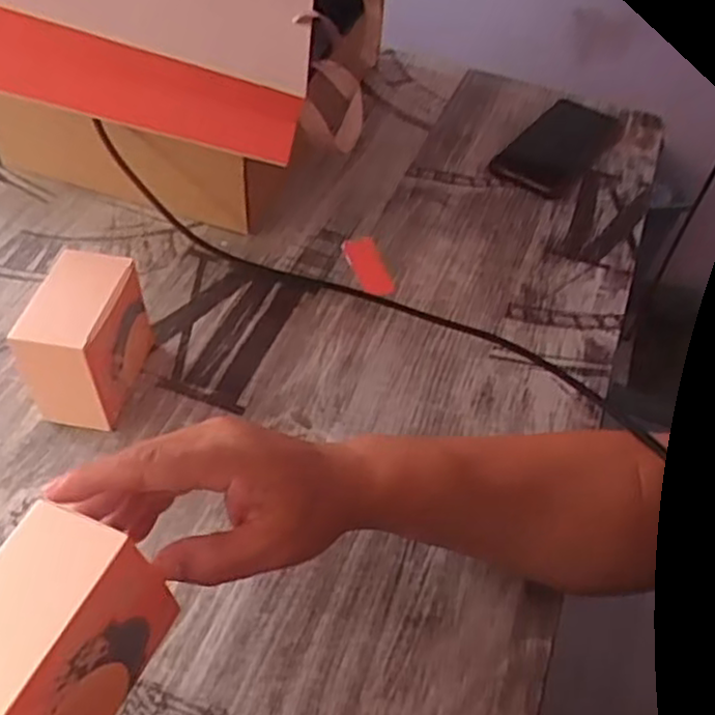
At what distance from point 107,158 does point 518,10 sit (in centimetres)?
76.1

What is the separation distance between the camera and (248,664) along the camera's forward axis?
0.44 metres

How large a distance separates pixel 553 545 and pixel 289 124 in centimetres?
37.4

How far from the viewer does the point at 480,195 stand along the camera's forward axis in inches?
28.90

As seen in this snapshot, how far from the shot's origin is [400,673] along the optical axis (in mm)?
437

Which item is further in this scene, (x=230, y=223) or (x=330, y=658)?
(x=230, y=223)

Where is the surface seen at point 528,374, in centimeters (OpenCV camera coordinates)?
(13.2, 1.3, 58.8)

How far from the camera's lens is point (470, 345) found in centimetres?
59.9

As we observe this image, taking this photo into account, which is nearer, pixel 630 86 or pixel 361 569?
pixel 361 569

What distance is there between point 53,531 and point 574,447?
0.30 meters

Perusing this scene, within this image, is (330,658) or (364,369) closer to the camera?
(330,658)

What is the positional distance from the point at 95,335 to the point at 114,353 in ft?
0.12

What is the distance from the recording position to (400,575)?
47.8cm

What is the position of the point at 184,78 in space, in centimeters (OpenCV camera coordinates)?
(-12.9, -20.9, 57.3)

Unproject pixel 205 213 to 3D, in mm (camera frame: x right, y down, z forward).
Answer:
(-132, -124, 665)

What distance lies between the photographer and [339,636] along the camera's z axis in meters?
0.45

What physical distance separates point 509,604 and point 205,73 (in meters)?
0.43

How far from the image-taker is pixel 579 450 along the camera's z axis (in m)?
0.46

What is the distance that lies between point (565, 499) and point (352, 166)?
409 mm

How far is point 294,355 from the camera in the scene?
0.59m

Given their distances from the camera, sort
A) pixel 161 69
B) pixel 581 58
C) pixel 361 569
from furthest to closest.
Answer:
pixel 581 58 > pixel 161 69 > pixel 361 569

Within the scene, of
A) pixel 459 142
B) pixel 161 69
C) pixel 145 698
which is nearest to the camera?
pixel 145 698

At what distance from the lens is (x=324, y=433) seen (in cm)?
54.3
